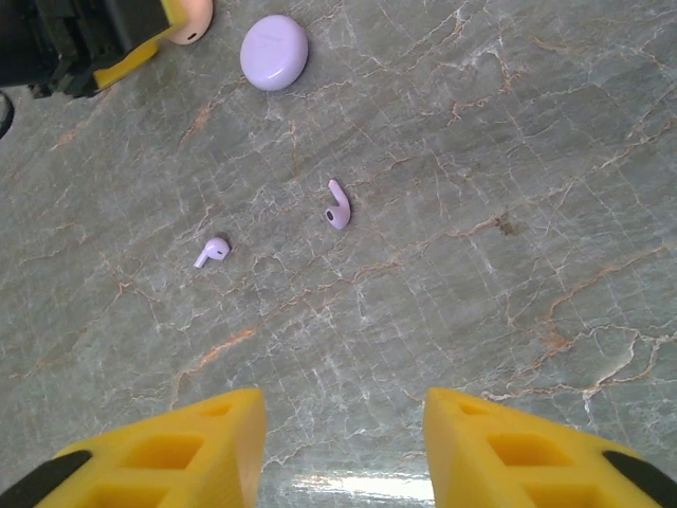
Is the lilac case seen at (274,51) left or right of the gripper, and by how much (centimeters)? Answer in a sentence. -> Measured sideways from the fingers, the position of the lilac case seen at (274,51) is 4.5cm to the left.
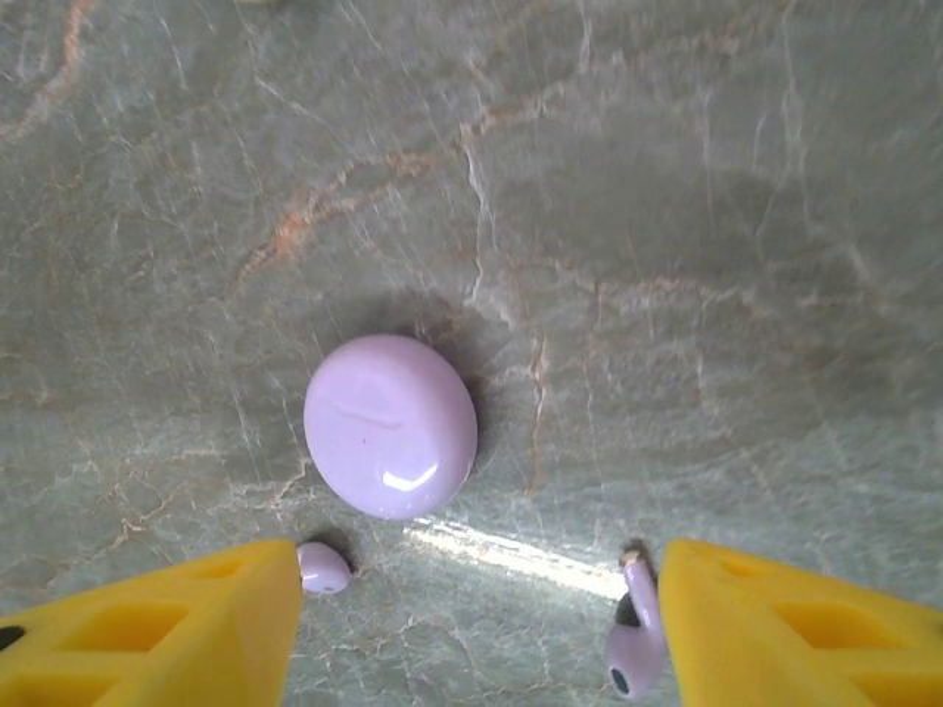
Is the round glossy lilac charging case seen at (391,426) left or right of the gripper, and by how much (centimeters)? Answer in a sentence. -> Measured sideways from the fingers, the position of the round glossy lilac charging case seen at (391,426) is 2.1cm to the left.
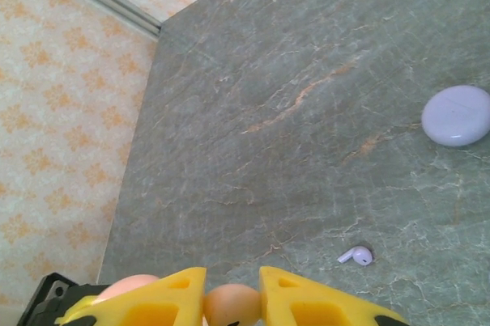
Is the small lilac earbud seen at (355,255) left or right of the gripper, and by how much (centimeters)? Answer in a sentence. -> Measured sideways from the fingers, the position of the small lilac earbud seen at (355,255) is 10.9cm to the right.
